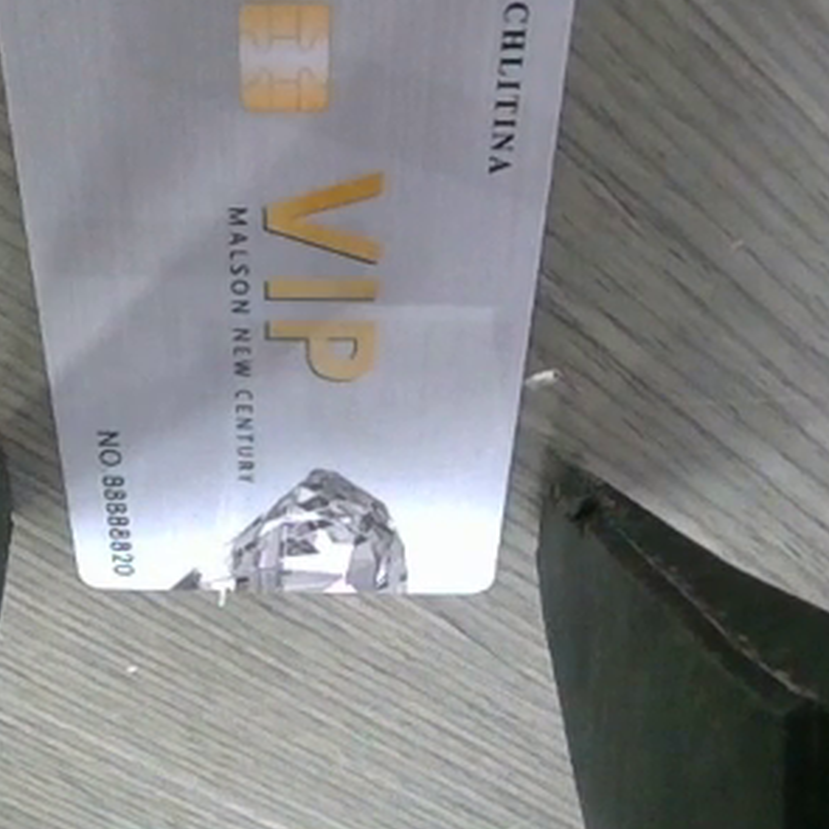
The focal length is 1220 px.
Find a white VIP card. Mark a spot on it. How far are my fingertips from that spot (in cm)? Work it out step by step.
Where the fingertips would meet: pixel (267, 489), depth ≈ 14.9 cm
White VIP card: pixel (285, 99), depth ≈ 11.8 cm
Forward = object depth − fingertip depth = 11.8 − 14.9 = -3.1 cm
Right of the fingertips ≈ 0.2 cm
Down from the fingertips ≈ -4.1 cm
Total distance = √(forward² + right² + down²) = √((-3.1)² + 0.2² + (-4.1)²) = 5.1 cm
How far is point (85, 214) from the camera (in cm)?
12.6
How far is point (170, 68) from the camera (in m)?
0.116
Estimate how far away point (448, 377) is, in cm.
13.8
